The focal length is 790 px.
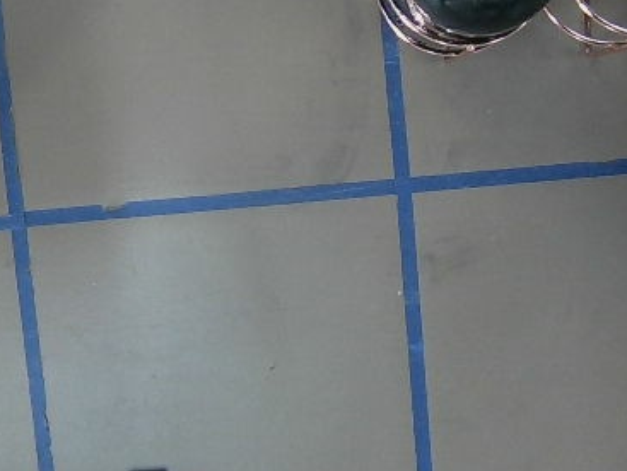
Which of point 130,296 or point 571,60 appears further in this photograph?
point 130,296

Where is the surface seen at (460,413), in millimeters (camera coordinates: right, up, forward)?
(94, -114, 509)

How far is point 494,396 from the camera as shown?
50.6 cm

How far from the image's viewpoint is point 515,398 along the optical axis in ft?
1.66

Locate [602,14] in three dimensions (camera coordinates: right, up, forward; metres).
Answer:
(0.176, 0.135, 0.466)

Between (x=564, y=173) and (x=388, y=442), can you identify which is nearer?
(x=564, y=173)

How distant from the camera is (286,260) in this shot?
0.50 metres

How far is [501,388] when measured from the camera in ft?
1.66

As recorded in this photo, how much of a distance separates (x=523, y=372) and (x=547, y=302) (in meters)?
0.05

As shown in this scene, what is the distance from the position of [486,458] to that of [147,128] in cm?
30.0

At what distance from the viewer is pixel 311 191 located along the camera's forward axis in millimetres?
494

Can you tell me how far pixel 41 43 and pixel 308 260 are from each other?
0.21 m

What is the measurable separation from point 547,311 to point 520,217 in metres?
0.06

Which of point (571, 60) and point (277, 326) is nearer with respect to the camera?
point (571, 60)

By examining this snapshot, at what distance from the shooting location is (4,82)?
49.7 cm

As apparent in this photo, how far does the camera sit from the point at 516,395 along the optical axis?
0.51 metres

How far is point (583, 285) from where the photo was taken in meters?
0.49

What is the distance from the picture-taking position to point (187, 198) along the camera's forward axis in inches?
19.69

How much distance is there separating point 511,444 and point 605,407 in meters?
0.06

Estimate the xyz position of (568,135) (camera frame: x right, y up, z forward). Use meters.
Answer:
(0.157, 0.062, 0.479)

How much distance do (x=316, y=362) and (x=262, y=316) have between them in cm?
4.6
